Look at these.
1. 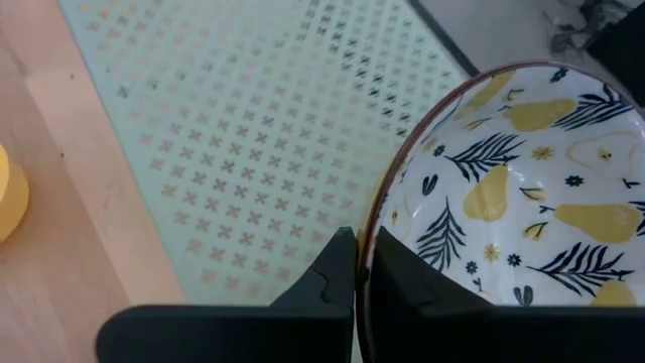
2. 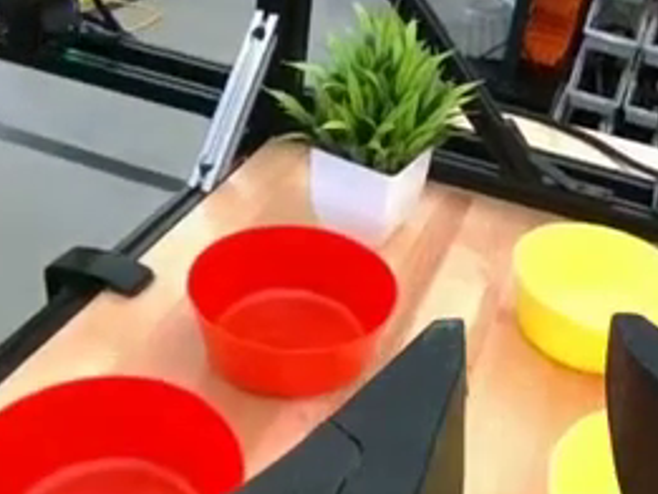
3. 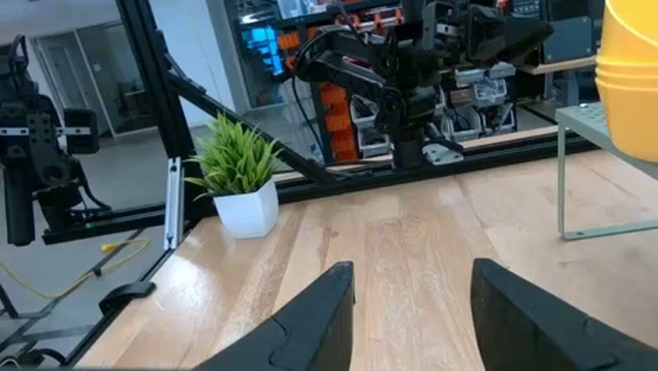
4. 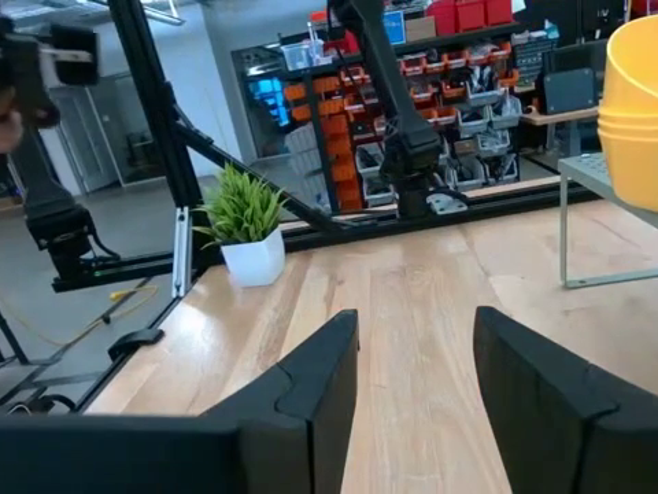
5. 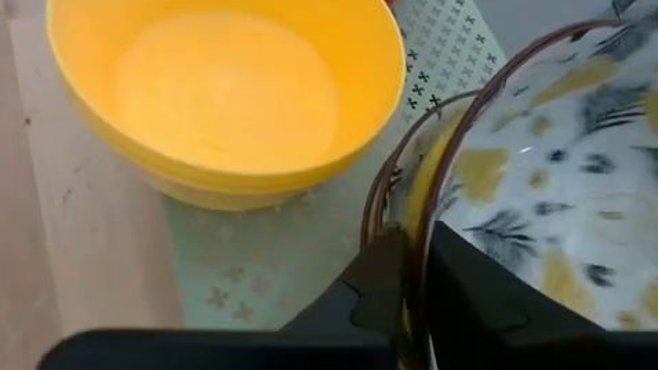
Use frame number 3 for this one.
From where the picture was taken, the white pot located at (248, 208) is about 0.614 m away.
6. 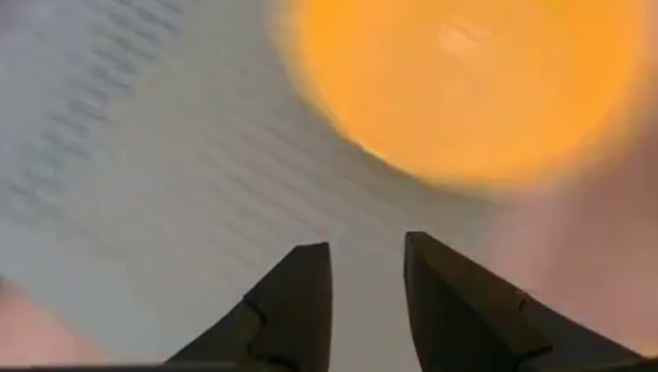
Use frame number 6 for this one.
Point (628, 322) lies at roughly 0.320 m from the camera.
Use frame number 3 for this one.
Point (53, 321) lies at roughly 2.247 m from the camera.
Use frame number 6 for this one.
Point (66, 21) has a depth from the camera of 0.354 m.
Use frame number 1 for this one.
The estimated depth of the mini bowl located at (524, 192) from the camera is 0.145 m.
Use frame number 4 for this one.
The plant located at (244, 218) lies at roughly 0.587 m from the camera.
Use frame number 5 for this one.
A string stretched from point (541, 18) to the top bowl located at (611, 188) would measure 1.957 m.
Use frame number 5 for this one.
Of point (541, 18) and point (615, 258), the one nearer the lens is point (615, 258).
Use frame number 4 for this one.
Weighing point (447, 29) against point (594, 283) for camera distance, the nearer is point (594, 283).
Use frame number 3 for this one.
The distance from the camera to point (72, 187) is 0.790 m.
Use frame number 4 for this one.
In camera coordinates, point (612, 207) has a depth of 0.616 m.
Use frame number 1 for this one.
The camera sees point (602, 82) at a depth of 0.121 m.
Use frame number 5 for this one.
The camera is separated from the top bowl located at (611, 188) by 0.152 m.
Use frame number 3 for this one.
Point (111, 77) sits 4.498 m from the camera.
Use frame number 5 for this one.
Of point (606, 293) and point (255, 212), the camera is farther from point (255, 212).
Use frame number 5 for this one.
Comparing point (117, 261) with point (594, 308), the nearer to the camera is point (594, 308).
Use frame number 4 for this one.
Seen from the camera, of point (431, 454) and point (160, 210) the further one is point (160, 210).
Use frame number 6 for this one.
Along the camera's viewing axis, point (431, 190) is 0.335 m out.
